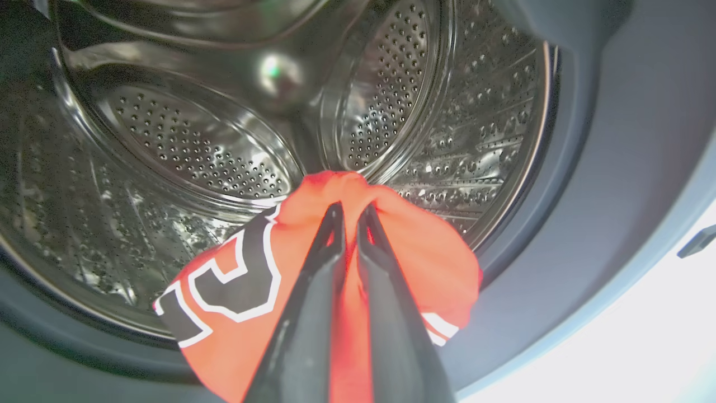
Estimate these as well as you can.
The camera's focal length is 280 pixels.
**In three-dimensional space, how far apart are the point at <595, 206> and the point at <553, 170>?**
approximately 3.7 cm

**In three-dimensional space, how far apart are the point at <141, 351> and the point at <662, 195>?**
approximately 30.6 cm

**In three-dimensional space, how far apart are the point at <557, 293> and the point at <603, 200>?**
approximately 7.3 cm

**Compute the depth of the point at <603, 200> in camera coordinates.**
approximately 15.3 cm

**Of the point at <493, 242> and the point at <595, 206>, which is a longer way from the camera?**
the point at <493, 242>

**nearer the camera? the point at <557, 293> or the point at <662, 195>**
the point at <662, 195>

